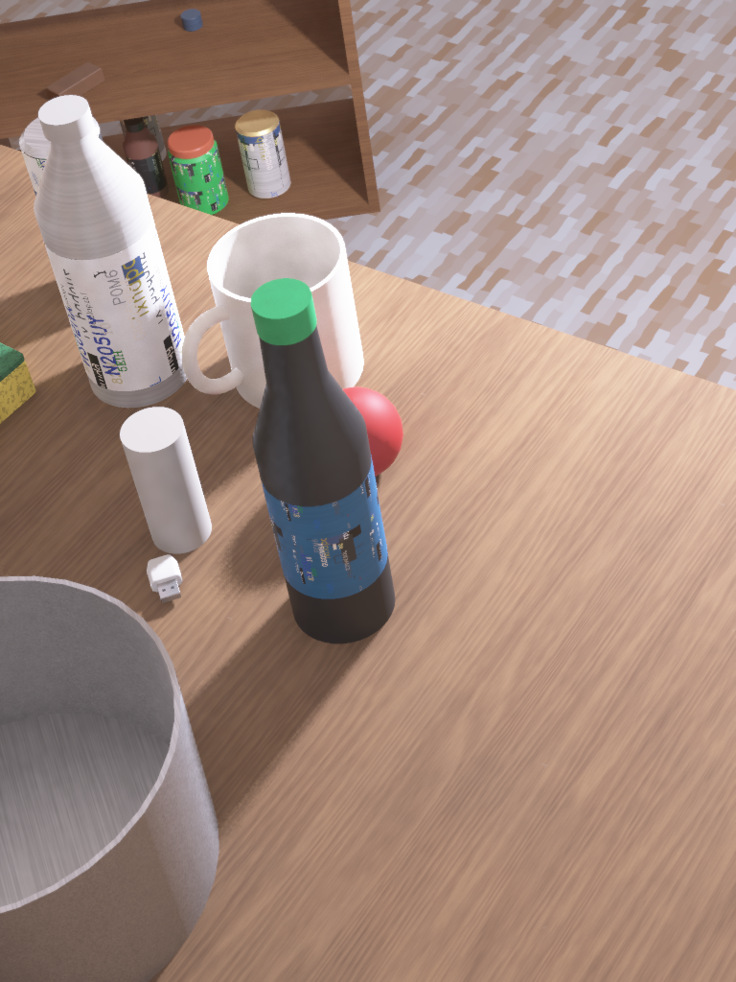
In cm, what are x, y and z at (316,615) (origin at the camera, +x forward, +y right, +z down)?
(96.6, -2.9, 6.9)

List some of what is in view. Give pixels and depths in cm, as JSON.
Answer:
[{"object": "mug", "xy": [258, 265], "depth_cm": 112.9}, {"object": "bottle", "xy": [107, 262], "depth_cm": 105.2}]

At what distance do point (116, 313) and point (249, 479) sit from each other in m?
0.133

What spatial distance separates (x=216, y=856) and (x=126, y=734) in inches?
3.89

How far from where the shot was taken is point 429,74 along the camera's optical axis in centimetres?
284.6

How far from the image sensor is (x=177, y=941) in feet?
2.809

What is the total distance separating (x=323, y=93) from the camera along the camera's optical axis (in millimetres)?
2846

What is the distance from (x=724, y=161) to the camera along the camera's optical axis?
2592 millimetres

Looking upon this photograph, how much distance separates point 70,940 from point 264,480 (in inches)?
9.97

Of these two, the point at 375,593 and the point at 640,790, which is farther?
the point at 375,593

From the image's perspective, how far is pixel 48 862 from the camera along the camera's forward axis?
0.900 m

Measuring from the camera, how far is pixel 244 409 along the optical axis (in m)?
1.125

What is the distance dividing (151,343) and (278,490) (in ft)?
0.809

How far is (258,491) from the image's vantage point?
42.20 inches

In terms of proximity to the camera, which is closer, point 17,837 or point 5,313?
point 17,837

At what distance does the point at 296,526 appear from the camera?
913 mm

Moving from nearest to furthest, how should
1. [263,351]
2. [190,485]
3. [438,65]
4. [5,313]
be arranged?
[263,351], [190,485], [5,313], [438,65]

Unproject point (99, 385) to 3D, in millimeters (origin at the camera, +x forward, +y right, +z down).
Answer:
(1134, -176, -69)
